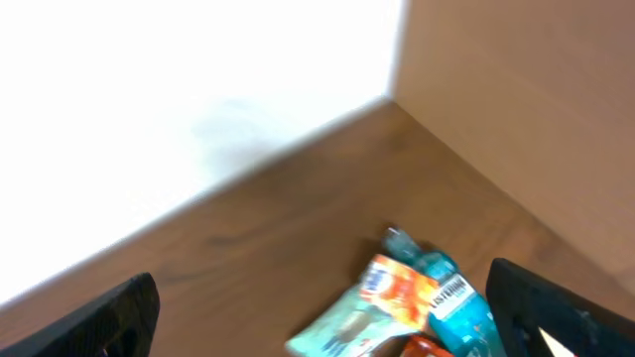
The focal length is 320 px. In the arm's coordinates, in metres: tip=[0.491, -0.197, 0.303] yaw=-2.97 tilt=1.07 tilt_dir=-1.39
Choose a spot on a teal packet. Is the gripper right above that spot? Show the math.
Teal packet: pixel (342, 326)
Where the gripper would land: below the image
Offset right in the image ≈ 0.023 m
Offset up in the image ≈ 0.053 m
Image right, in the arm's axes = (cos(yaw), sin(yaw)) = (cos(-2.97), sin(-2.97)) = (-0.985, -0.171)
Image up, in the arm's axes = (-sin(yaw), cos(yaw)) = (0.171, -0.985)
Move = offset right × image right + offset up × image up = 0.023 × (-0.985, -0.171) + 0.053 × (0.171, -0.985) = (-0.014, -0.056) m
Goal = tip + move = (0.491, -0.197) + (-0.014, -0.056) = (0.477, -0.253) m
Distance to move = √((-0.014)² + (-0.056)²) = 0.058 m
Lined up (within 0.02 m)? 0.058 ≥ 0.02, so no
